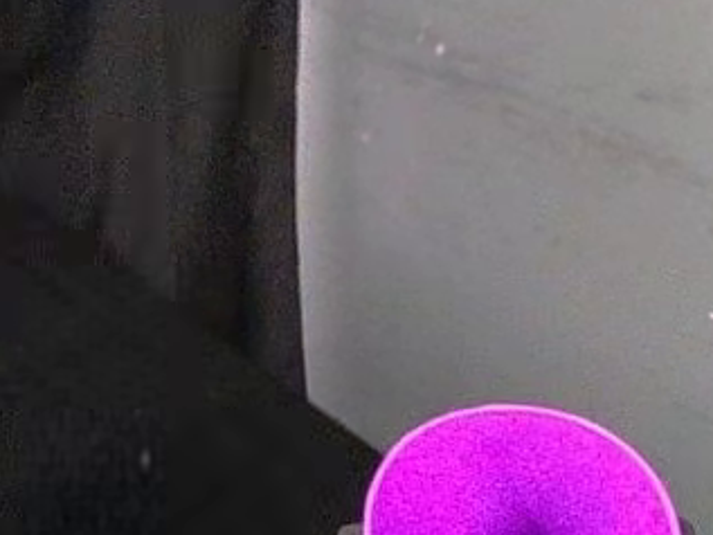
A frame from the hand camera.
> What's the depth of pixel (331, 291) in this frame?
From the viewpoint of this photo, pixel (331, 291) is 40.7 in away.
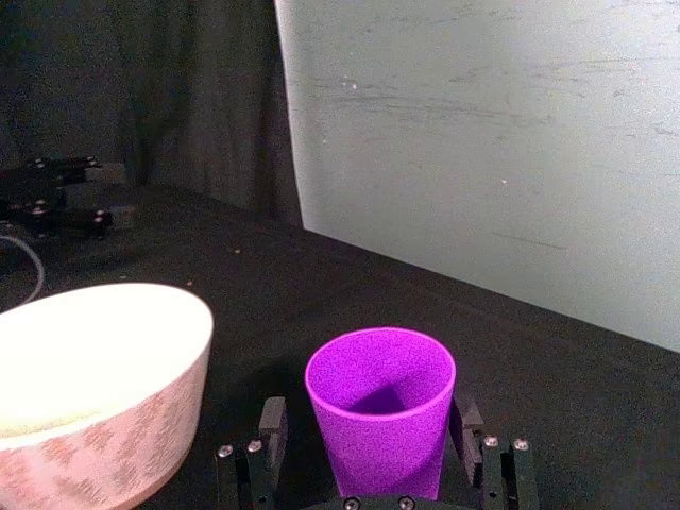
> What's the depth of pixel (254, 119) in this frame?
From the viewpoint of this photo, pixel (254, 119) is 35.1 in away.
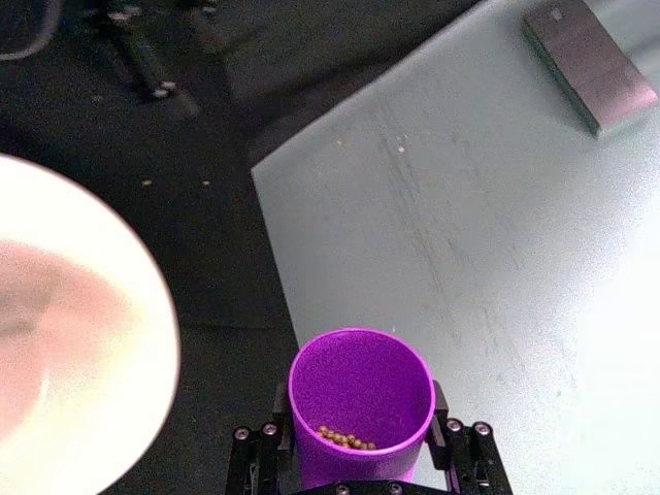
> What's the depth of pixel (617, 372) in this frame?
From the viewpoint of this photo, pixel (617, 372) is 22.6 in away.
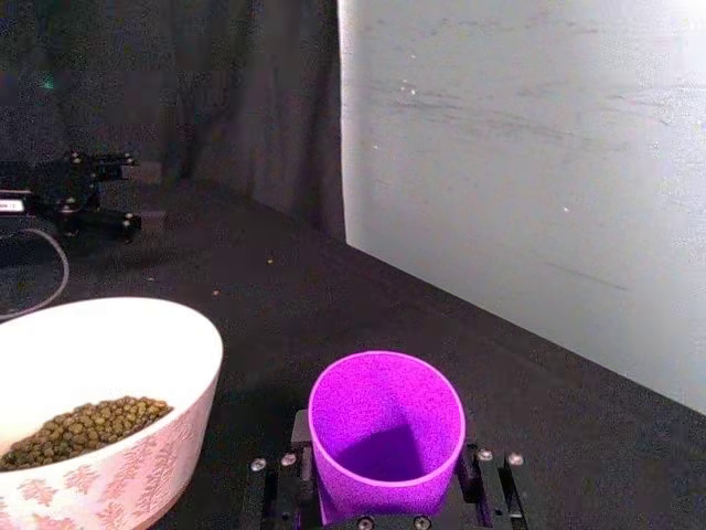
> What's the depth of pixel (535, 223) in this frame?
From the viewpoint of this photo, pixel (535, 223) is 26.7 in away.
